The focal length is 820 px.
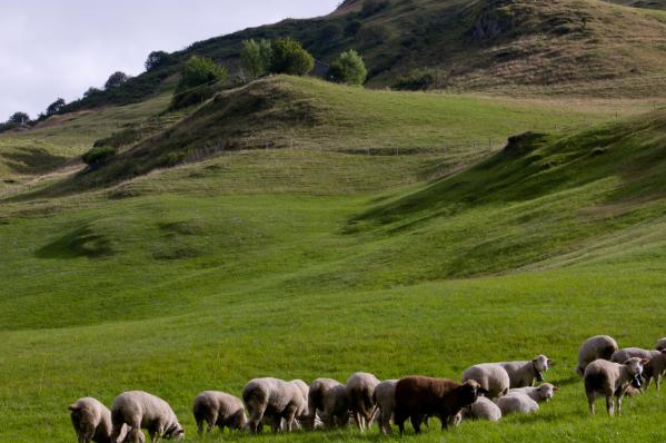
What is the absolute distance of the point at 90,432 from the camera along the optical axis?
1955 cm

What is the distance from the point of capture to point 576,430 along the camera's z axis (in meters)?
16.6

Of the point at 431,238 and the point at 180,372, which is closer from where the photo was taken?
the point at 180,372

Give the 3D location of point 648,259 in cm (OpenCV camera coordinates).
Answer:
(1476, 178, 3913)

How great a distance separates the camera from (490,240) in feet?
178

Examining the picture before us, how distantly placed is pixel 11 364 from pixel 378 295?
1764cm

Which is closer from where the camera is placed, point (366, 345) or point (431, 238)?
point (366, 345)

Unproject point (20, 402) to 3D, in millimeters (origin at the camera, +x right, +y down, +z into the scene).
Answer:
(-10946, 6335, 28381)

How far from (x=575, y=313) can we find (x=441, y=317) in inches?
205

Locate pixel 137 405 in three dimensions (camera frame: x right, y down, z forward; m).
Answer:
(-4.75, 4.46, 19.79)

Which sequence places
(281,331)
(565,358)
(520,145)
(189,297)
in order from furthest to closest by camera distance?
(520,145) → (189,297) → (281,331) → (565,358)

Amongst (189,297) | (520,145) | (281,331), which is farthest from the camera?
(520,145)

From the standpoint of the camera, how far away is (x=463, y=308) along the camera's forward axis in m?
34.8

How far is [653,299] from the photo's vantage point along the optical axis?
1249 inches

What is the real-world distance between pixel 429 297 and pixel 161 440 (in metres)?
20.2

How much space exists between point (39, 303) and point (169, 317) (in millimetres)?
17003

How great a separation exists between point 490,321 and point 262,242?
4059 cm

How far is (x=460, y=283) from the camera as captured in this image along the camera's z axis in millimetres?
42218

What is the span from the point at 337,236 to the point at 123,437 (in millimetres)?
51084

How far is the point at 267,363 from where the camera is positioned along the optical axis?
98.5 ft

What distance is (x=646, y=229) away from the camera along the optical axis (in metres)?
47.6

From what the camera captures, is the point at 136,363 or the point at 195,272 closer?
the point at 136,363

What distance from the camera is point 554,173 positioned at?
69.9m
